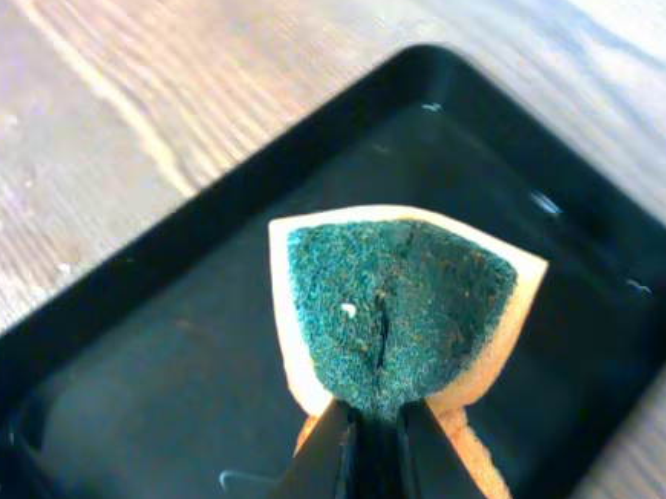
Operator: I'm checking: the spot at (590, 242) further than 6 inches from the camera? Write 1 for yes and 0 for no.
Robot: 1
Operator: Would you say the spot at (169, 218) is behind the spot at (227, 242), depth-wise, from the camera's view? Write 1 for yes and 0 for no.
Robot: 0
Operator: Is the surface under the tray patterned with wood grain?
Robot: Yes, it is
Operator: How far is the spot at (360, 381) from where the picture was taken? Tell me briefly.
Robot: Maybe 3.5 inches.
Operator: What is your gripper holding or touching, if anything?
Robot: A green and pale orange sponge
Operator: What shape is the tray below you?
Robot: Rectangular with rounded corners
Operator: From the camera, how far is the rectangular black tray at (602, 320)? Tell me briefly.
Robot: Somewhere near 9.1 inches.
